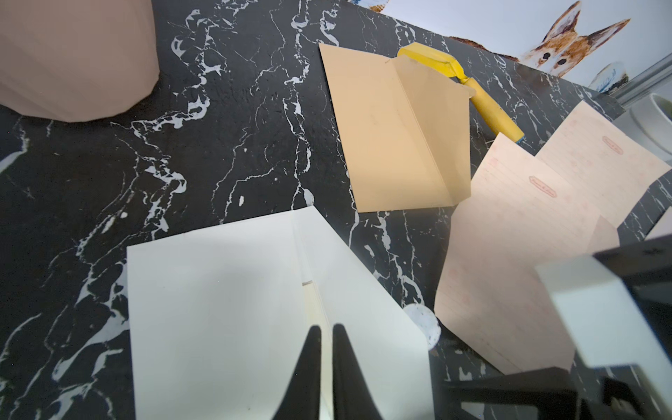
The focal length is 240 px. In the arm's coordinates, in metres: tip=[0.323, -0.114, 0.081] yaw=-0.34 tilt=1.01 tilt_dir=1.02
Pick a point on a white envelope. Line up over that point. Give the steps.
White envelope: pixel (220, 320)
Where the gripper would land: (297, 340)
Offset right in the picture: about -0.048 m
Offset up in the picture: about 0.011 m
Picture right, in the arm's axes = (cos(yaw), sin(yaw)) = (cos(-0.34), sin(-0.34)) = (0.943, -0.333)
Picture up, in the arm's axes = (-sin(yaw), cos(yaw)) = (0.333, 0.943)
Move = offset right * picture right + offset up * picture up = -0.048 * (0.943, -0.333) + 0.011 * (0.333, 0.943) = (-0.042, 0.026) m
Goal = tip + move = (0.323, -0.114) + (-0.042, 0.026) = (0.281, -0.088) m
Distance to move = sqrt((-0.042)^2 + 0.026^2) = 0.049 m
Already lined up (within 0.02 m)? 0.049 >= 0.02, so no
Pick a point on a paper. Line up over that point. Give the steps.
Paper: pixel (400, 107)
Where the gripper would land: (297, 340)
Offset right in the picture: about 0.112 m
Offset up in the picture: about 0.235 m
Picture right, in the arm's axes = (cos(yaw), sin(yaw)) = (cos(-0.34), sin(-0.34)) = (0.943, -0.333)
Picture up, in the arm's axes = (-sin(yaw), cos(yaw)) = (0.333, 0.943)
Move = offset right * picture right + offset up * picture up = 0.112 * (0.943, -0.333) + 0.235 * (0.333, 0.943) = (0.184, 0.184) m
Goal = tip + move = (0.323, -0.114) + (0.184, 0.184) = (0.507, 0.070) m
Distance to move = sqrt(0.184^2 + 0.184^2) = 0.260 m
Already lined up (within 0.02 m)? 0.260 >= 0.02, so no
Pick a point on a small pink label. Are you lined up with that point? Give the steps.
Small pink label: pixel (537, 182)
Where the gripper would land: (297, 340)
Offset right in the picture: about 0.245 m
Offset up in the picture: about 0.138 m
Picture right, in the arm's axes = (cos(yaw), sin(yaw)) = (cos(-0.34), sin(-0.34)) = (0.943, -0.333)
Picture up, in the arm's axes = (-sin(yaw), cos(yaw)) = (0.333, 0.943)
Move = offset right * picture right + offset up * picture up = 0.245 * (0.943, -0.333) + 0.138 * (0.333, 0.943) = (0.277, 0.049) m
Goal = tip + move = (0.323, -0.114) + (0.277, 0.049) = (0.600, -0.065) m
Distance to move = sqrt(0.277^2 + 0.049^2) = 0.281 m
Lined up (within 0.02 m)? 0.281 >= 0.02, so no
